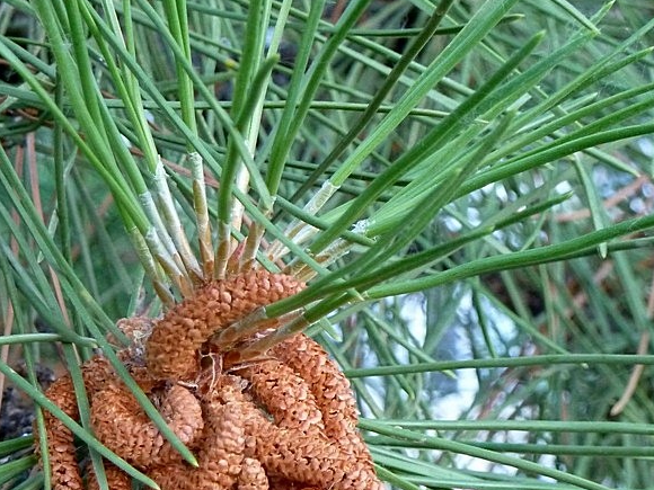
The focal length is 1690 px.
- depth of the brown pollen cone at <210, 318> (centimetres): 24.9
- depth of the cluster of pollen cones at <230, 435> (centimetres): 25.1
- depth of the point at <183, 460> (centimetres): 25.5
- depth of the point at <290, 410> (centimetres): 25.6
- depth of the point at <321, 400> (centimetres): 26.0
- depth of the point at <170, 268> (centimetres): 25.7
